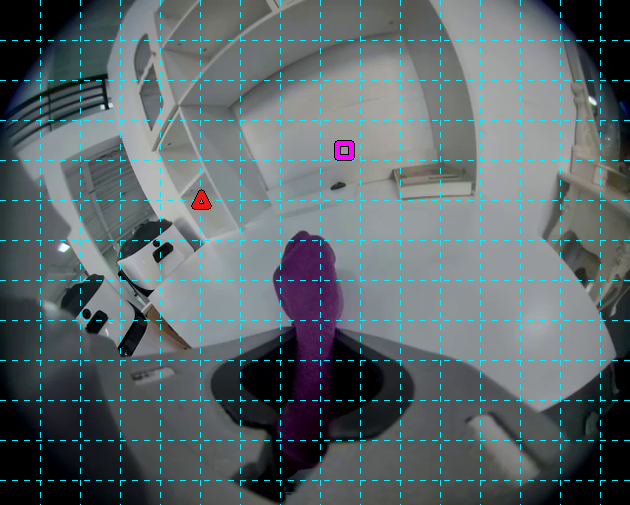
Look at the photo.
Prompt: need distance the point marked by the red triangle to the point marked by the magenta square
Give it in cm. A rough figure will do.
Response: approximately 66 centimeters

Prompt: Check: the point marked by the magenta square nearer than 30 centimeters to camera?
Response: no

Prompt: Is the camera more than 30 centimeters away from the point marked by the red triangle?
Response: yes

